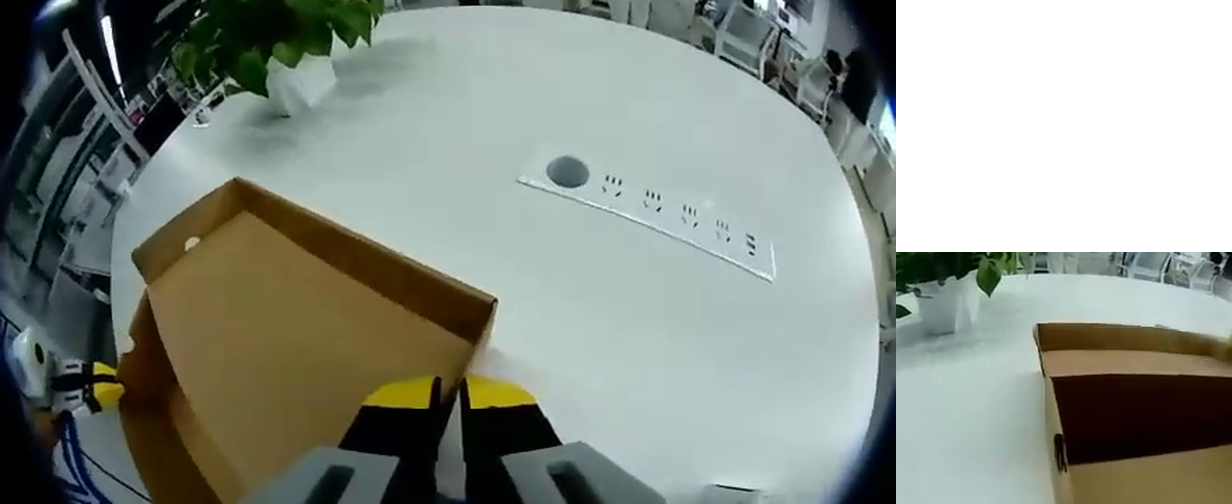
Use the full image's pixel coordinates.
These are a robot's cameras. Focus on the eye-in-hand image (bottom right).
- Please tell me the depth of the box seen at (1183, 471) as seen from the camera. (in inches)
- About 8.4 in
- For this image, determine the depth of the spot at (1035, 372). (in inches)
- About 14.5 in
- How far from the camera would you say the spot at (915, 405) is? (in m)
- About 0.303 m
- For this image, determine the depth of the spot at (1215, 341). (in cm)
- About 34.9 cm
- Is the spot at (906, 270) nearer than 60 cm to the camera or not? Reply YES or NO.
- YES
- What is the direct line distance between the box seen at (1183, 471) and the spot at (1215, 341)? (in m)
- About 0.246 m
